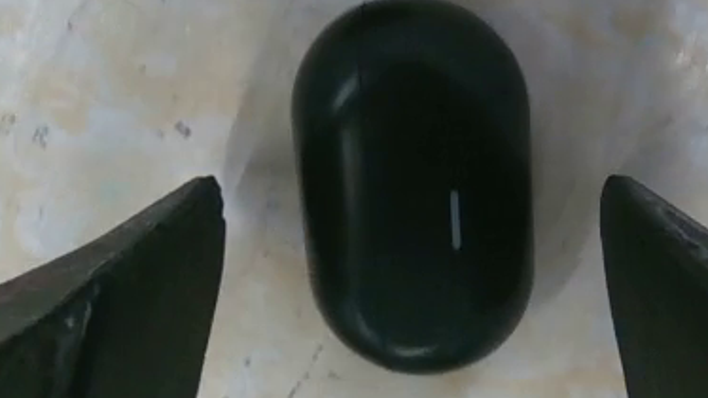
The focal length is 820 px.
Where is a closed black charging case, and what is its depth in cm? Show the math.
Position in the image: (413, 95)
Edges: (301, 190), (531, 179)
Span in pixels = √((531 - 301)² + (190 - 179)²) = 230 px
Physical span ≈ 3.8 cm
Distance from the camera = focal length · physical span / span in pixels = 820 · 3.8 / 230 = 13.5 cm
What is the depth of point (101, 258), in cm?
10.1
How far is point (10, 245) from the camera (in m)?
0.164
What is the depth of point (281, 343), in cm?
16.6
